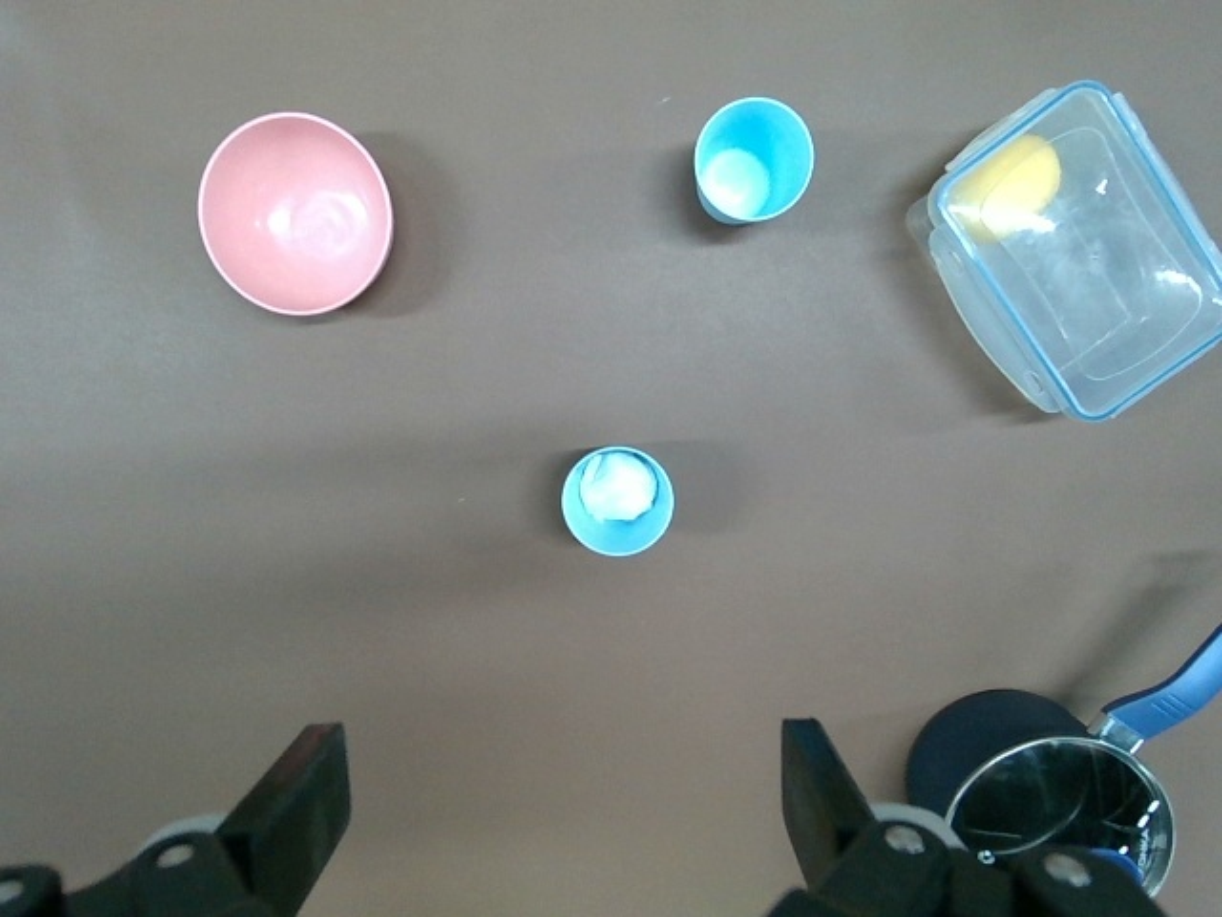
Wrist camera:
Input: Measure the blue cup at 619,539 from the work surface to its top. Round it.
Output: 5 cm.
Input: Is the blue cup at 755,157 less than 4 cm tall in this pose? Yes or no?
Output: No.
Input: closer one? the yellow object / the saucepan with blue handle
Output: The yellow object.
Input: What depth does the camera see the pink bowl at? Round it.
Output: 54 cm.
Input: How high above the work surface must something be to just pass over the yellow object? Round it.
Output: 6 cm.
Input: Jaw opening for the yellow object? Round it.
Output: 8 cm.
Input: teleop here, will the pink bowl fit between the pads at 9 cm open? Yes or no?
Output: No.
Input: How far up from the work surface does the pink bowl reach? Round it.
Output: 5 cm.
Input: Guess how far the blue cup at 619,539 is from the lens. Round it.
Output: 55 cm.
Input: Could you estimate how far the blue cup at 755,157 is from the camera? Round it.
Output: 54 cm.
